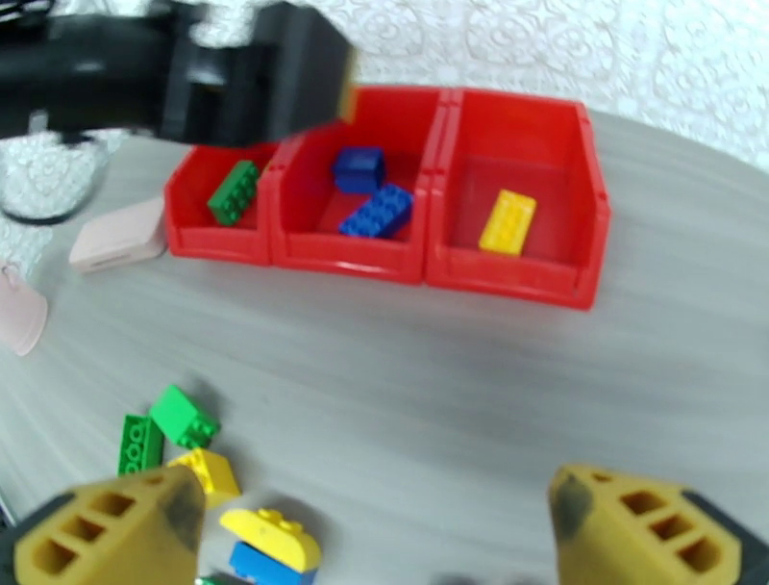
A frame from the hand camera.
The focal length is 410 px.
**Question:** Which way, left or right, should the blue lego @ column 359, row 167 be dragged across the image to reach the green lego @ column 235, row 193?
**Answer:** left

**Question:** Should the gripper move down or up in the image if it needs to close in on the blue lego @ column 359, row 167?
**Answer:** up

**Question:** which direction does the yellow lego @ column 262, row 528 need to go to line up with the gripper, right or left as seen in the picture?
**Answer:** right

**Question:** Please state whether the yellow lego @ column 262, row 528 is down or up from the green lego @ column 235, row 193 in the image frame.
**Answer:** down

